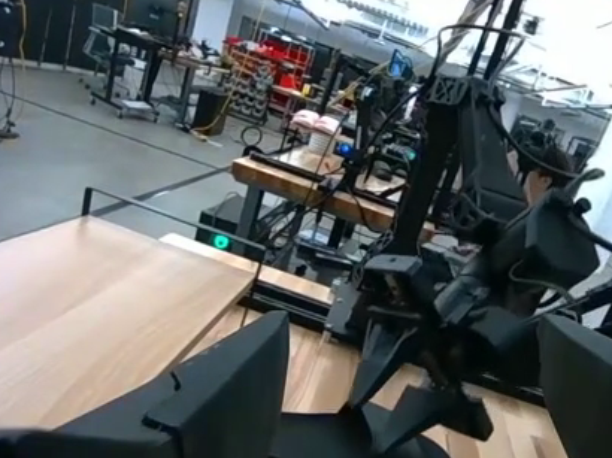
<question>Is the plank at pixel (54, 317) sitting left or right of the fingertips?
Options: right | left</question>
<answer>left</answer>
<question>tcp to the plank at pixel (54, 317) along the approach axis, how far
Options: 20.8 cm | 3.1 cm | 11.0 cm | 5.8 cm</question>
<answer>20.8 cm</answer>
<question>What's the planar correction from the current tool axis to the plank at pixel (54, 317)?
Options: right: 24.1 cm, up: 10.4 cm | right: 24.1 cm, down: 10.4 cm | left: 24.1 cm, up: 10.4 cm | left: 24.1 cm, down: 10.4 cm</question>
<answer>left: 24.1 cm, down: 10.4 cm</answer>
